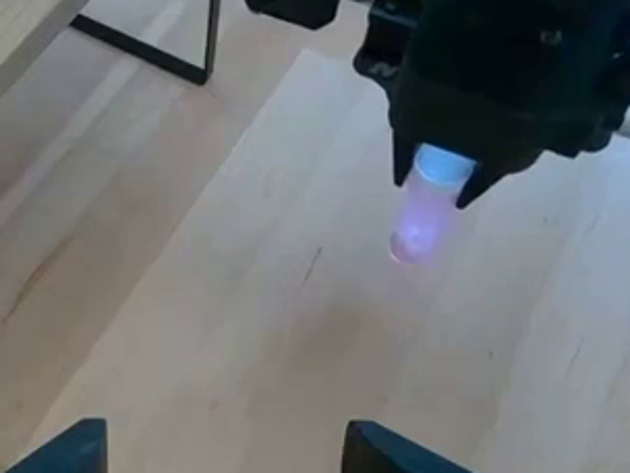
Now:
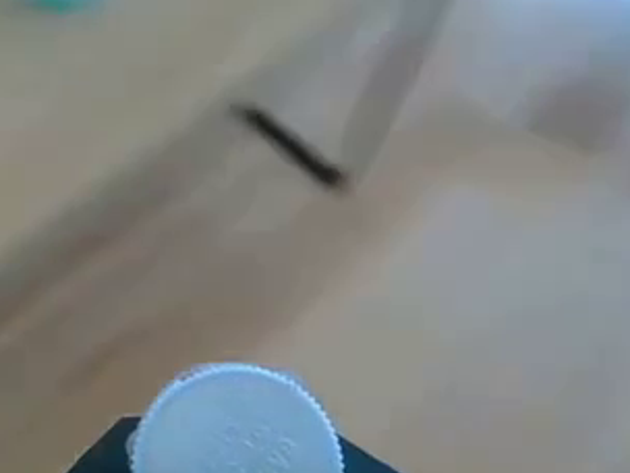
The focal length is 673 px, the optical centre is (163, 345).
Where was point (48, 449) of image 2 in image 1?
[10, 359]
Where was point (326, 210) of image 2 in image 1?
[196, 104]
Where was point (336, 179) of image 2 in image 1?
[201, 77]
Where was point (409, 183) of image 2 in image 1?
[263, 64]
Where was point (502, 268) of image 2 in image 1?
[358, 115]
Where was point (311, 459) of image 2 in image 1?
moved
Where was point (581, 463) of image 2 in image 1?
[459, 252]
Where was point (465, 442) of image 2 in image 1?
[362, 261]
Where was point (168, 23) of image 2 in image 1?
out of view
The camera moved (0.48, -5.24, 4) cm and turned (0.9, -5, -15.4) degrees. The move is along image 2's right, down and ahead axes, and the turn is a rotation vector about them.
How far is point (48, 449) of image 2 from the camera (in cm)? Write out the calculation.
Match in image 1: (10, 359)
Lens distortion: small
Without the rotation = (10, 359) rotated by (-0.9, 5, 15.4) degrees = (70, 336)
Parallax in y = 336 - 449 = -113 px
Pixels from centre = 336 - 345 = -9 px
Depth = (focal length * move down - pixels from centre * move ahead) / parallax = (673 * (-5.24) - (-9) * 4) / (-113) = (-3526.52 - (-36)) / (-113) = -3490.52 / (-113) = 30.9 cm
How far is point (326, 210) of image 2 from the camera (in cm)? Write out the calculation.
Match in image 1: (196, 104)
Lens distortion: small
Without the rotation = (196, 104) rotated by (-0.9, 5, 15.4) degrees = (316, 138)
Parallax in y = 138 - 210 = -72 px
Pixels from centre = 138 - 345 = -207 px
Depth = (focal length * move down - pixels from centre * move ahead) / parallax = (673 * (-5.24) - (-207) * 4) / (-72) = (-3526.52 - (-828)) / (-72) = -2698.52 / (-72) = 37.5 cm
